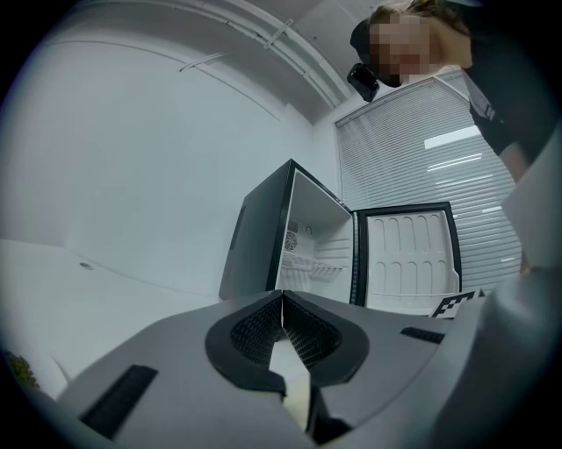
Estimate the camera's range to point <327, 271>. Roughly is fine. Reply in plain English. Around 574 mm.
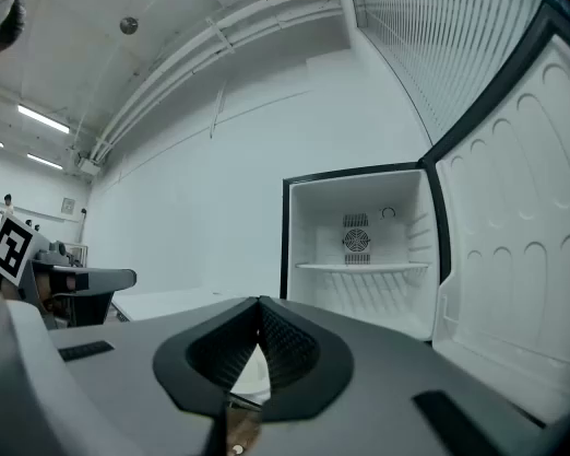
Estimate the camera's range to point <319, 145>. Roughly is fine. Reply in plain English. Around 903 mm.
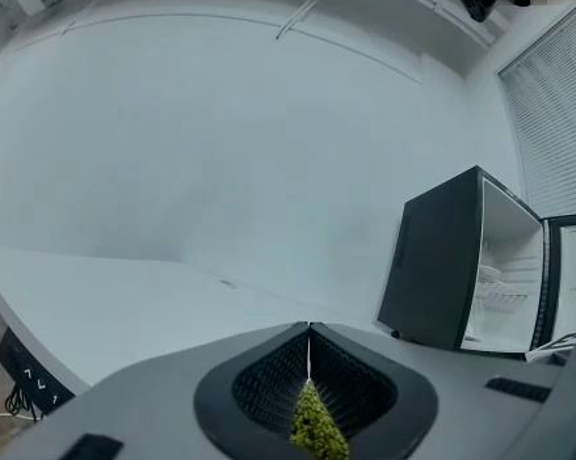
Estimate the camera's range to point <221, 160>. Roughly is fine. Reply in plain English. Around 737 mm.
